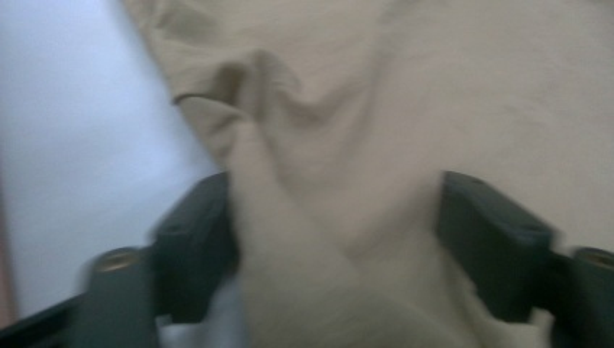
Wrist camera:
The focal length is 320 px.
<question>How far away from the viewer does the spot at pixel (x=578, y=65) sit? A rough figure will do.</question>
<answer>14 cm</answer>
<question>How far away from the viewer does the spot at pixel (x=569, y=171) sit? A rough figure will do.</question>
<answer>12 cm</answer>
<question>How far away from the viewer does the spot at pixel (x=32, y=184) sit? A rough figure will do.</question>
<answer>11 cm</answer>
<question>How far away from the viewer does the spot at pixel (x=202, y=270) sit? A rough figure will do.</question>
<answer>7 cm</answer>
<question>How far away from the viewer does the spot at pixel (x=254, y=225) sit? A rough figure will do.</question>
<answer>9 cm</answer>
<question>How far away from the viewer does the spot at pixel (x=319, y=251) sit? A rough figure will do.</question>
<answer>9 cm</answer>
